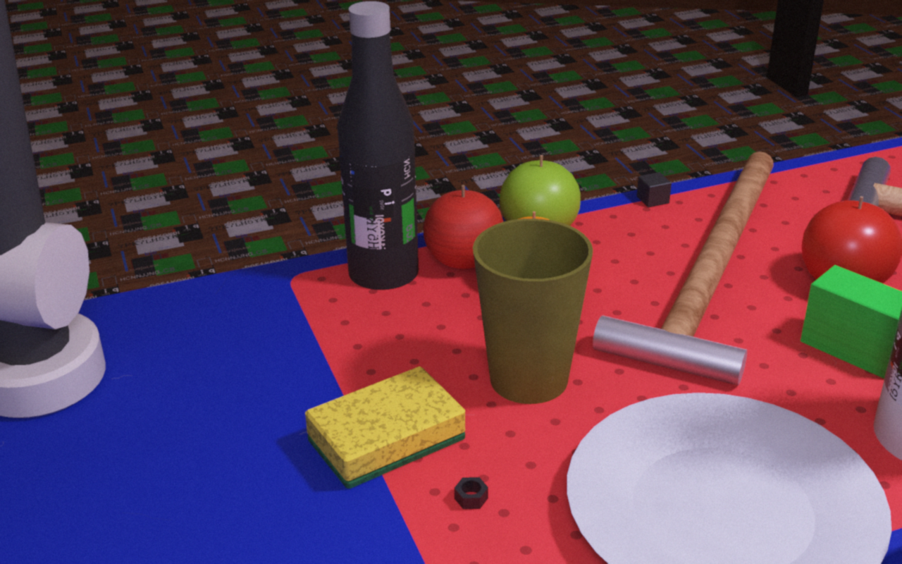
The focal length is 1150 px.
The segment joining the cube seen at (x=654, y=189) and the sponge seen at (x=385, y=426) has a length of 409 mm.
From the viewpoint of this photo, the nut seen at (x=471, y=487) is 748 mm away.
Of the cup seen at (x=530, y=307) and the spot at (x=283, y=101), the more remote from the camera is the spot at (x=283, y=101).
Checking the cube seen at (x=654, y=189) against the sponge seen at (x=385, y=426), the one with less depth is the sponge.
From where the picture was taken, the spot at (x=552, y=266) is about 829 mm away.
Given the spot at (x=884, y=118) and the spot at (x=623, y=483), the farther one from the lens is the spot at (x=884, y=118).
